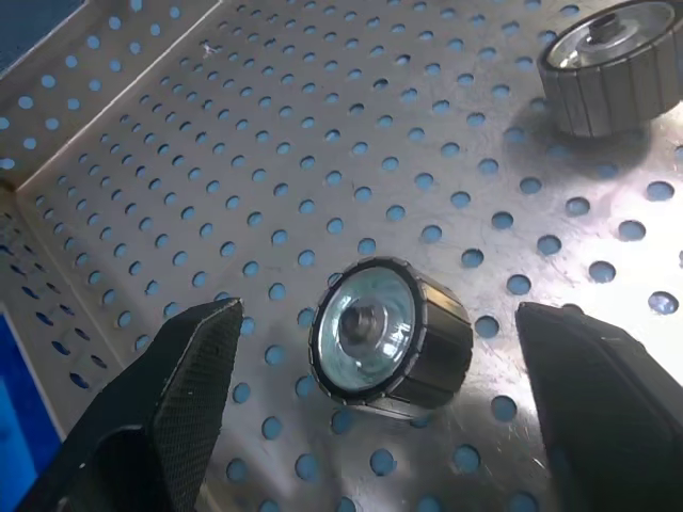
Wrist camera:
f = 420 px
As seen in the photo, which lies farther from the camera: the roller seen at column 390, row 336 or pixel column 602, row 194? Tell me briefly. The more distant is pixel column 602, row 194.
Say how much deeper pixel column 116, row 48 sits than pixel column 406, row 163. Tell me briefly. Something like 7.7cm.
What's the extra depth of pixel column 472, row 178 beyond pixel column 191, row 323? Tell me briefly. Around 5.7cm deeper.
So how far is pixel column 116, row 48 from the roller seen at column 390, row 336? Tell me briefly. Estimated: 23.2cm.
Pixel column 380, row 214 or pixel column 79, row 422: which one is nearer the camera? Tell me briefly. Closer: pixel column 79, row 422
